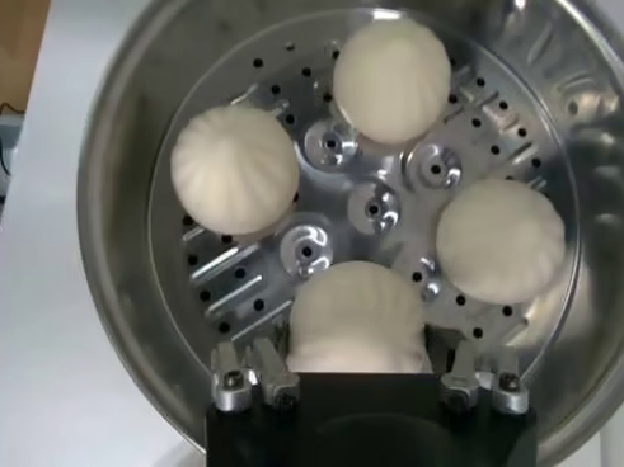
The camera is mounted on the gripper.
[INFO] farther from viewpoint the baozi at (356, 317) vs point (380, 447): The baozi at (356, 317).
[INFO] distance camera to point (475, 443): 12.8 cm.
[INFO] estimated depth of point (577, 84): 23.6 cm.
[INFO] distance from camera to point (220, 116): 24.4 cm.
